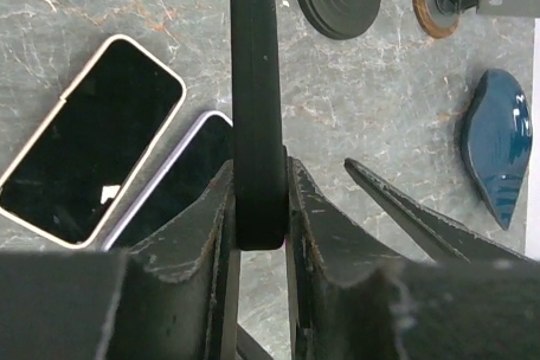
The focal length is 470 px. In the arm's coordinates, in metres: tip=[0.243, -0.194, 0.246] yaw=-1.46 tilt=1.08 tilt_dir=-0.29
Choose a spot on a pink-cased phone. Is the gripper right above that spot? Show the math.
Pink-cased phone: at (88, 139)
Spot straight below the gripper: (81, 159)
Offset right in the picture ≈ 0.004 m
Offset up in the picture ≈ 0.015 m
Picture right, in the arm's axes = (cos(yaw), sin(yaw)) = (cos(-1.46), sin(-1.46)) = (0.111, -0.994)
Picture up, in the arm's axes = (-sin(yaw), cos(yaw)) = (0.994, 0.111)
Move = offset right * picture right + offset up * picture up = 0.004 * (0.111, -0.994) + 0.015 * (0.994, 0.111) = (0.015, -0.002) m
New position = tip + move = (0.243, -0.194) + (0.015, -0.002) = (0.258, -0.196) m
Distance to move = sqrt(0.015^2 + (-0.002)^2) = 0.015 m
Lined up (within 0.02 m)? 0.015 < 0.02, so yes
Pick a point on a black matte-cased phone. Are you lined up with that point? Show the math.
Black matte-cased phone: at (257, 101)
Spot straight below the gripper: (81, 159)
Offset right in the picture ≈ -0.023 m (measured in the arm's xy plane; from this camera angle, the point appears right of the landing spot)
Offset up in the picture ≈ 0.020 m
Picture right, in the arm's axes = (cos(yaw), sin(yaw)) = (cos(-1.46), sin(-1.46)) = (0.111, -0.994)
Picture up, in the arm's axes = (-sin(yaw), cos(yaw)) = (0.994, 0.111)
Move = offset right * picture right + offset up * picture up = -0.023 * (0.111, -0.994) + 0.020 * (0.994, 0.111) = (0.017, 0.025) m
New position = tip + move = (0.243, -0.194) + (0.017, 0.025) = (0.260, -0.169) m
Distance to move = sqrt(0.017^2 + 0.025^2) = 0.030 m
Lined up (within 0.02 m)? 0.030 >= 0.02, so no
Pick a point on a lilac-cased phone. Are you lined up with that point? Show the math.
Lilac-cased phone: at (180, 181)
Spot straight below the gripper: (81, 159)
Offset right in the picture ≈ 0.077 m
Offset up in the picture ≈ -0.019 m
Picture right, in the arm's axes = (cos(yaw), sin(yaw)) = (cos(-1.46), sin(-1.46)) = (0.111, -0.994)
Picture up, in the arm's axes = (-sin(yaw), cos(yaw)) = (0.994, 0.111)
Move = offset right * picture right + offset up * picture up = 0.077 * (0.111, -0.994) + (-0.019) * (0.994, 0.111) = (-0.010, -0.079) m
New position = tip + move = (0.243, -0.194) + (-0.010, -0.079) = (0.233, -0.273) m
Distance to move = sqrt((-0.010)^2 + (-0.079)^2) = 0.080 m
Lined up (within 0.02 m)? 0.080 >= 0.02, so no
